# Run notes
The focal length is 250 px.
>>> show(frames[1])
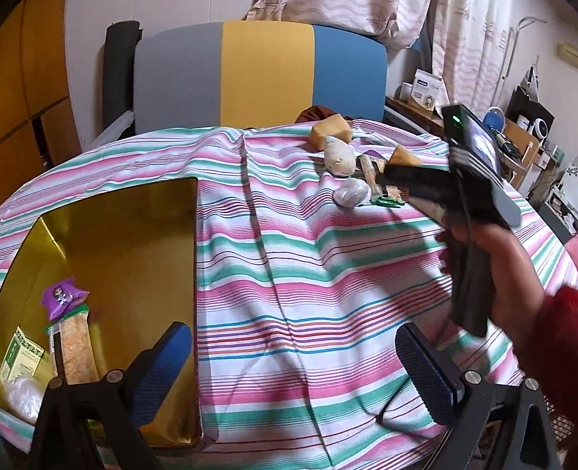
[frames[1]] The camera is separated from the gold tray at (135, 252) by 251 millimeters.
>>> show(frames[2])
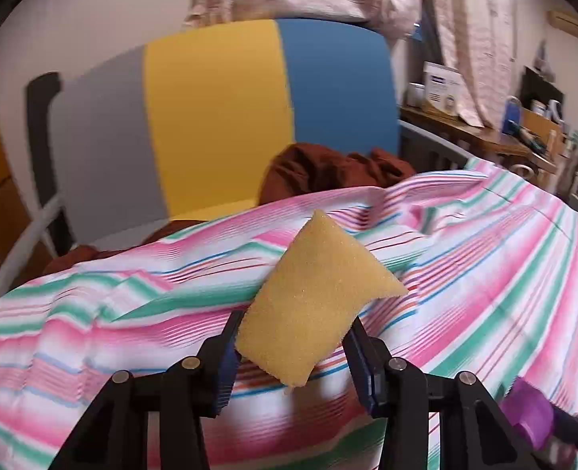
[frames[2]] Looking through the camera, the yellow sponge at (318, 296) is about 101 millimeters away.
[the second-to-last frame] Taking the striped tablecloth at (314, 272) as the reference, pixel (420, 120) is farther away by 773 millimeters.
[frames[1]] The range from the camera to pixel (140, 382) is 60 millimeters.
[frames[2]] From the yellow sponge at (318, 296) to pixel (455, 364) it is 118 millimeters.
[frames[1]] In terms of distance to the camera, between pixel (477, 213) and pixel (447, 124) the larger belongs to pixel (447, 124).
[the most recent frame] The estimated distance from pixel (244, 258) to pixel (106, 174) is 639 millimeters.
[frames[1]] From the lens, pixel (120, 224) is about 283 millimeters away.
